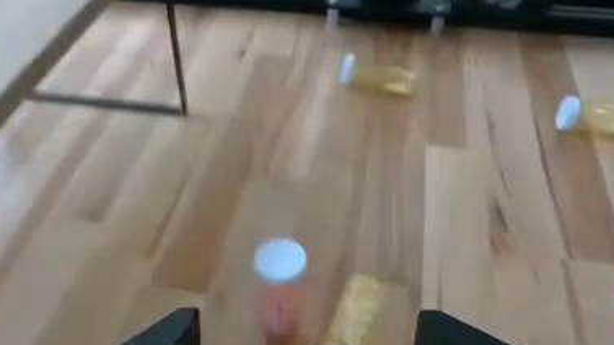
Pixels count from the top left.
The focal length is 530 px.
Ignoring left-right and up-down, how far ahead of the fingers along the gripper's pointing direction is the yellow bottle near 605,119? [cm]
32.9
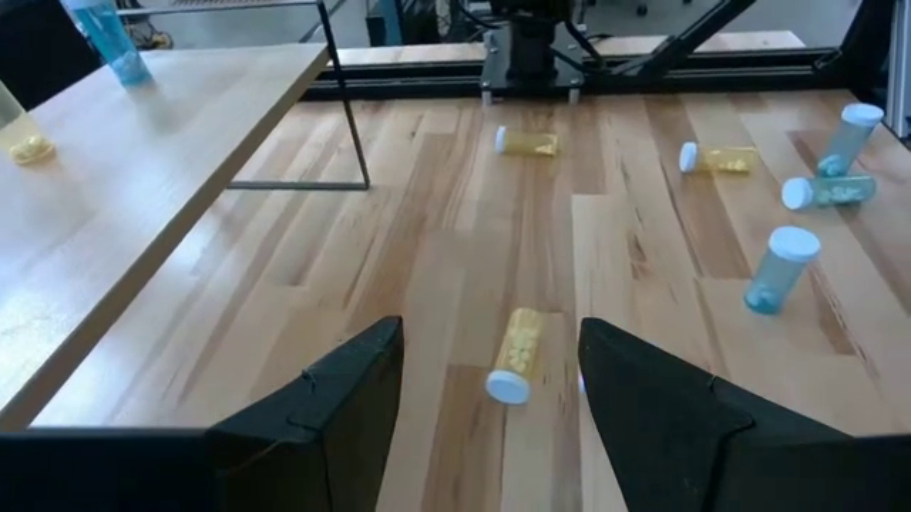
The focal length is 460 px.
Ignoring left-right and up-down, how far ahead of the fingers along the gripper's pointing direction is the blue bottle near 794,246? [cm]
17.0
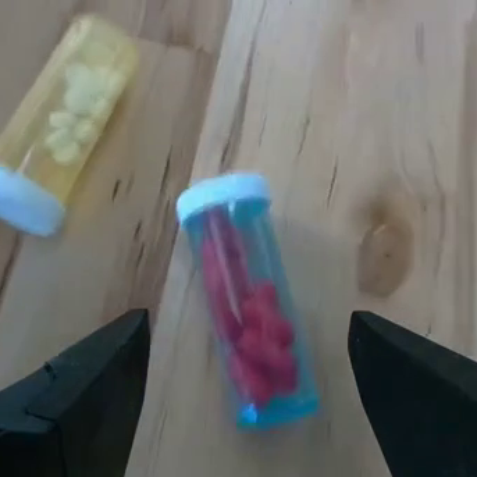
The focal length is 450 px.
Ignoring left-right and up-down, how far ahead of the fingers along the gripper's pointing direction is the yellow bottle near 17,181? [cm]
1.7
